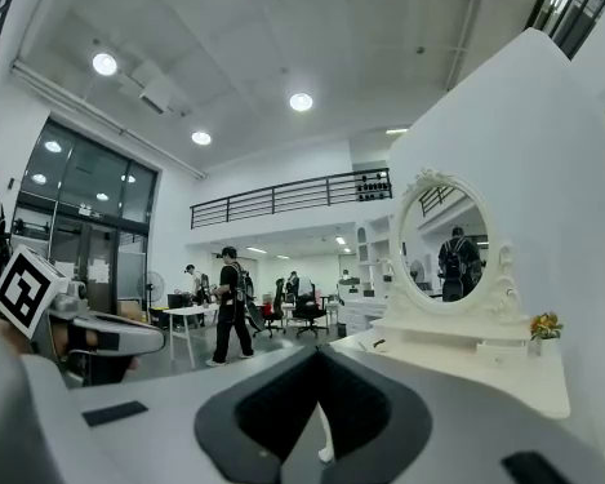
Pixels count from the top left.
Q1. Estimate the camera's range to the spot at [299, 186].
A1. Maybe 16.8 feet.

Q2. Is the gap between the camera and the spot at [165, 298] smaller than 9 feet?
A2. no

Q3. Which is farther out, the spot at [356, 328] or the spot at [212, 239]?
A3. I'd go with the spot at [212, 239].

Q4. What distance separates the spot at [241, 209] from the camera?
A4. Roughly 18.0 feet.

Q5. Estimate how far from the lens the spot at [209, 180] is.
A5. Estimated at 20.3 feet.

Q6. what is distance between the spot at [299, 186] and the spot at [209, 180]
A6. Around 10.8 feet, point to point.

